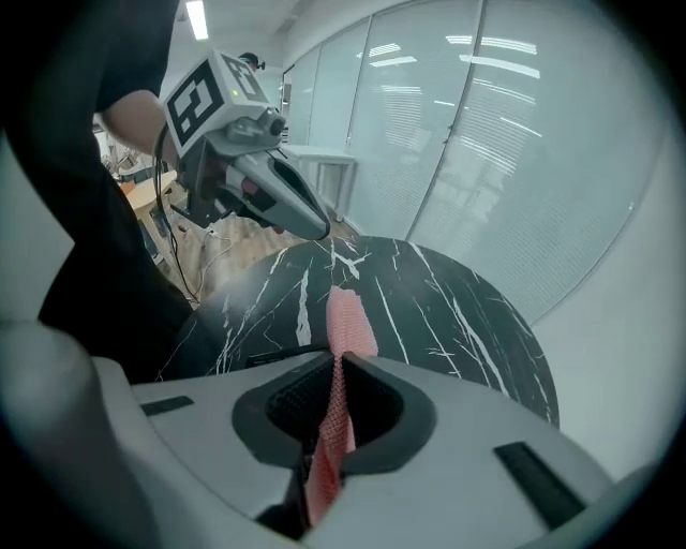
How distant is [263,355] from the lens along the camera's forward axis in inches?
6.99

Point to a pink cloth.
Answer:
(348, 318)

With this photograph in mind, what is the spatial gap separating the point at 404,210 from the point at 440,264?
988 mm

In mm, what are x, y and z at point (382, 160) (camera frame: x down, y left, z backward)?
(-983, -346, -1228)

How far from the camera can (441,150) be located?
0.813 metres

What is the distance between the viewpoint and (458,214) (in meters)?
0.890

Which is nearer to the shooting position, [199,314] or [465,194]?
[199,314]

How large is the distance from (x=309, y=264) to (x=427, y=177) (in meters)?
1.138

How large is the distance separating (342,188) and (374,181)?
454mm

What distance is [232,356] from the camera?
0.180 m

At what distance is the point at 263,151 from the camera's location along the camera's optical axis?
0.126 meters

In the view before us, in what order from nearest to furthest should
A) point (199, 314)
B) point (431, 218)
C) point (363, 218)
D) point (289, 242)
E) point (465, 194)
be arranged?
1. point (199, 314)
2. point (465, 194)
3. point (431, 218)
4. point (289, 242)
5. point (363, 218)

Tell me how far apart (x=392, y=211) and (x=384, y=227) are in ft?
0.620

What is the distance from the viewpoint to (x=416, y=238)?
1229 mm

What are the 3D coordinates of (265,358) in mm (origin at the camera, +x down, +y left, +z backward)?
(106, 95, -174)

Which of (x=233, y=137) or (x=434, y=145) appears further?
(x=434, y=145)

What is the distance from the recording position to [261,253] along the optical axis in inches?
52.58

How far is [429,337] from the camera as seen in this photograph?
0.809ft
